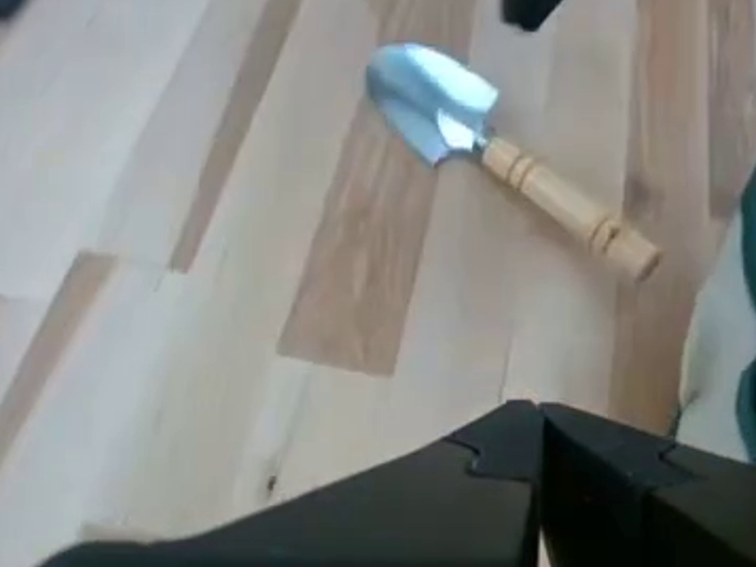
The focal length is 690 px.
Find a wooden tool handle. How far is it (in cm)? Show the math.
Location: (591, 223)
Opposite edges: (488, 142), (650, 268)
Apparent size = sqrt((650 - 488)^2 + (268 - 142)^2) = 205 px
Physical size: about 9.6 cm
Distance = focal length * physical size / apparent size = 690 * 9.6 / 205 = 32.3 cm
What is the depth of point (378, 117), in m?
0.327
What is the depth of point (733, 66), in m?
0.383
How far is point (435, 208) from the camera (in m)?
0.309
